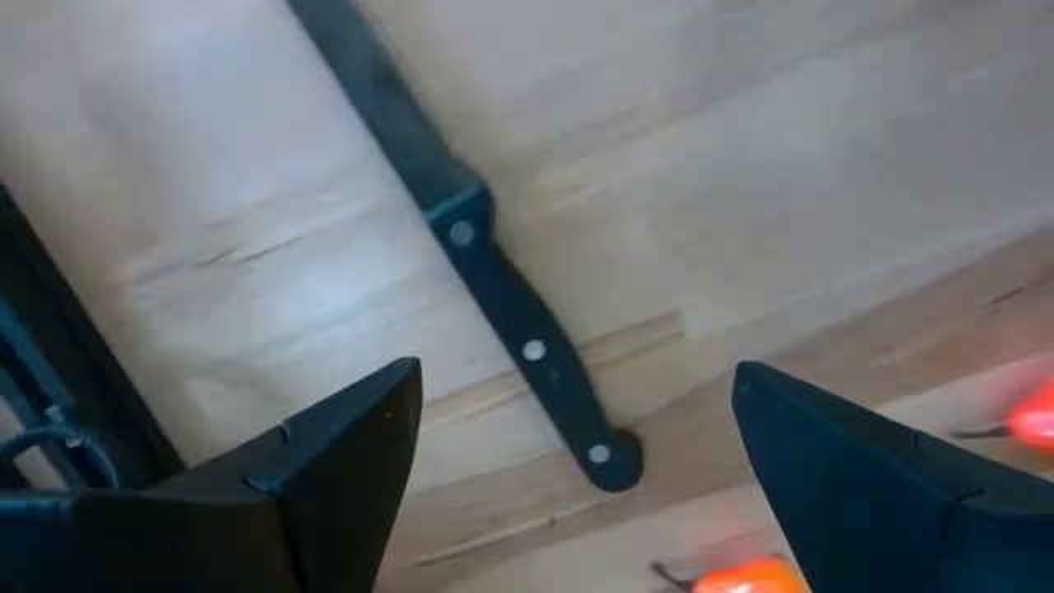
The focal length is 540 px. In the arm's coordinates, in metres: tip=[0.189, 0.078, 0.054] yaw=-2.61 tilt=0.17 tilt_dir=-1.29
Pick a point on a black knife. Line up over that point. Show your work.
Black knife: at (527, 336)
Where the gripper would land: (557, 333)
Gap right in the image ≈ -0.009 m
Gap up in the image ≈ -0.002 m
Image right, in the arm's axes = (cos(yaw), sin(yaw)) = (cos(-2.61), sin(-2.61)) = (-0.862, -0.507)
Image up, in the arm's axes = (-sin(yaw), cos(yaw)) = (0.507, -0.862)
Move = gap right · image right + gap up · image up = -0.009 · (-0.862, -0.507) + (-0.002) · (0.507, -0.862) = (0.007, 0.006) m
New position = tip + move = (0.189, 0.078) + (0.007, 0.006) = (0.196, 0.084) m
Distance to move = √(0.007² + 0.006²) = 0.009 m
Lined up before moving (within 0.02 m)? 0.009 < 0.02, so yes
